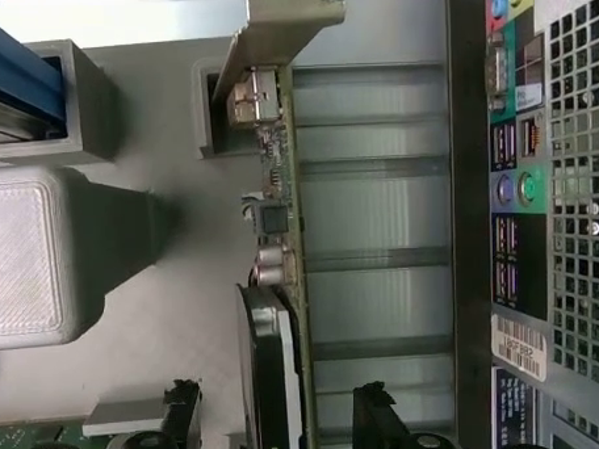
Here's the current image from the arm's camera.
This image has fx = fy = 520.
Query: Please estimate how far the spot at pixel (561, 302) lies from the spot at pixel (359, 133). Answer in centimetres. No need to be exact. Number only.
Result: 10
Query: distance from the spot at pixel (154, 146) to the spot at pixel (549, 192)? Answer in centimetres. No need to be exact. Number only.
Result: 15
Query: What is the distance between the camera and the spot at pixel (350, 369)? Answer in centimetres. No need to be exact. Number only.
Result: 23
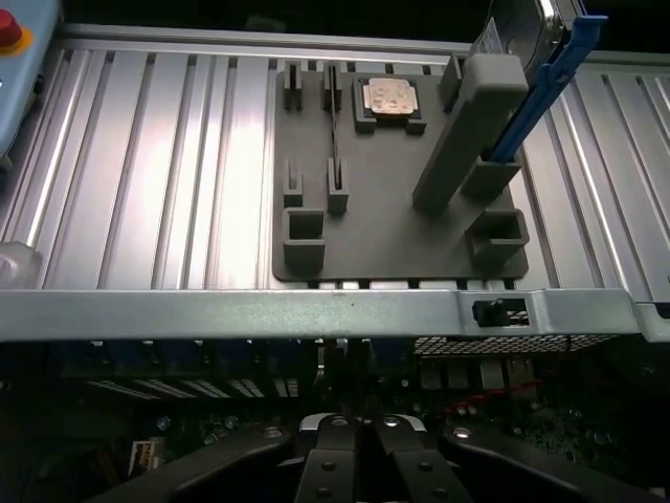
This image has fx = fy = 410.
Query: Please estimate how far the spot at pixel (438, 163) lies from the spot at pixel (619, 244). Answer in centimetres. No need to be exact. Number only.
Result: 20
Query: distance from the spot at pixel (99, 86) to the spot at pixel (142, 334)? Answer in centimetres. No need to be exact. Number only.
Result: 37
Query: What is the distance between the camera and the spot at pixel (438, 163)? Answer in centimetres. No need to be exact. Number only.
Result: 30
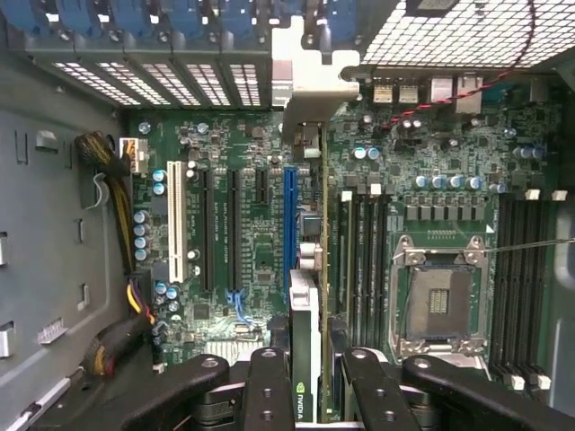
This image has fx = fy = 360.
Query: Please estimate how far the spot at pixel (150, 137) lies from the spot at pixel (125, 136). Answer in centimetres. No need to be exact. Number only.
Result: 2
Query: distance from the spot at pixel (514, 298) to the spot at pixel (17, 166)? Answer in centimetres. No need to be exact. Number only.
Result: 33
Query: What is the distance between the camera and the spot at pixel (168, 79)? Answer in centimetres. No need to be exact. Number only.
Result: 19
